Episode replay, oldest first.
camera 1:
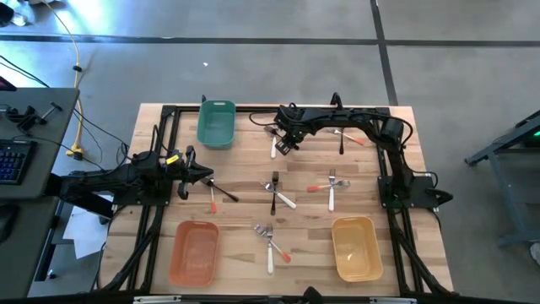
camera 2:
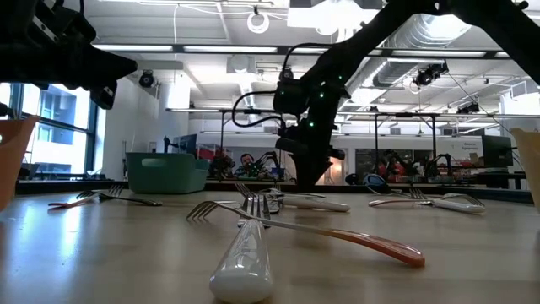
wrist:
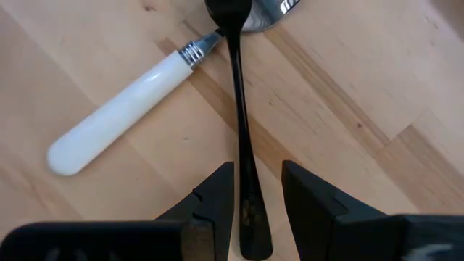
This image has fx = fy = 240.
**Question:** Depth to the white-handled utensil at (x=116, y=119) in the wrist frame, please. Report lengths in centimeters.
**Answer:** 12.0

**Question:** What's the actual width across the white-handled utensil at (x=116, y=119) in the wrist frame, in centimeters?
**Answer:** 1.6

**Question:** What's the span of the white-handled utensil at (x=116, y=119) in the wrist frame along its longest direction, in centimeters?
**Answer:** 11.0

